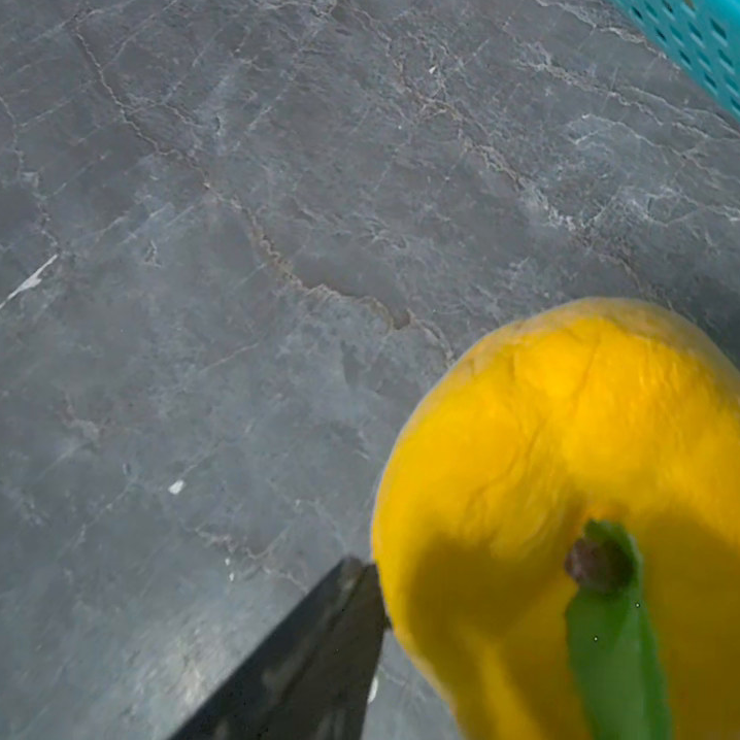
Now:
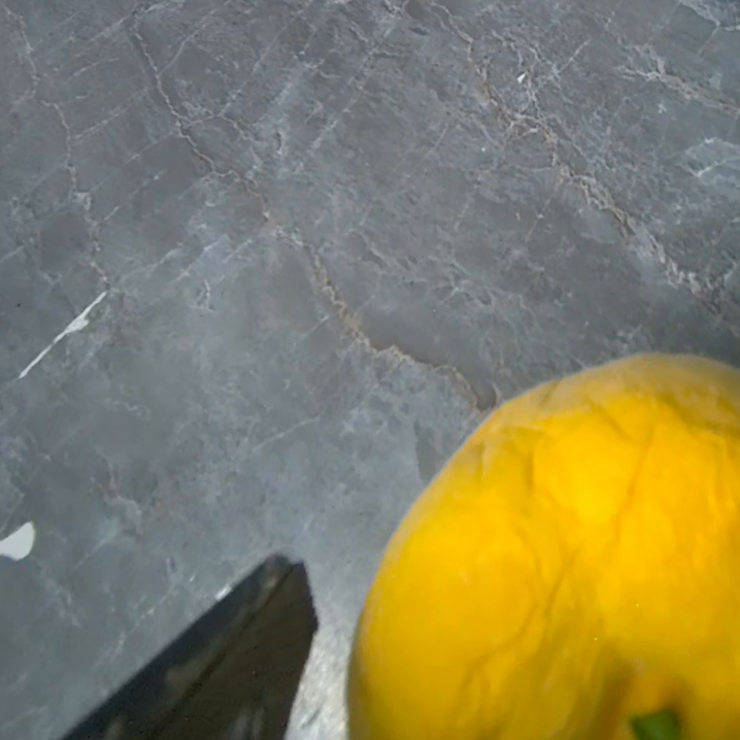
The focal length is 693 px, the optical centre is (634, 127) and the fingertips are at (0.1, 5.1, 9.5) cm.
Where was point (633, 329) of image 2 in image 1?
[522, 260]
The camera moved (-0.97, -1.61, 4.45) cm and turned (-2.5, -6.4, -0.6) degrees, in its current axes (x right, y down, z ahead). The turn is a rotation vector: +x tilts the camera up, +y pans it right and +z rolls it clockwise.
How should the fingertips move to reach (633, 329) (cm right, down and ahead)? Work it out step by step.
Match in image 1: (522, 260)
Lens distortion: small
Corrected for the turn = (522, 260) rotated by (2.5, 6.4, 0.6) degrees = (600, 227)
Disparity in y = 227 − 329 = -102 px
Pixels from centre = 227 − 127 = 100 px
Depth = (focal length × move down − pixels from centre × move ahead) / disparity = (693 × (-1.61) − 100 × 4.45) / (-102) = (-1115.73 − 445) / (-102) = -1560.73 / (-102) = 15.3 cm
Right of the camera ≈ 0.0 cm
Down from the camera ≈ 4.2 cm
From the fingertips = (right, down, depth) − fingertips = (0.0, 4.2, 15.3) − (0.1, 5.1, 9.5) = (-0.1, -0.9, 5.8) cm
Would closing now pinch that exact spot? no
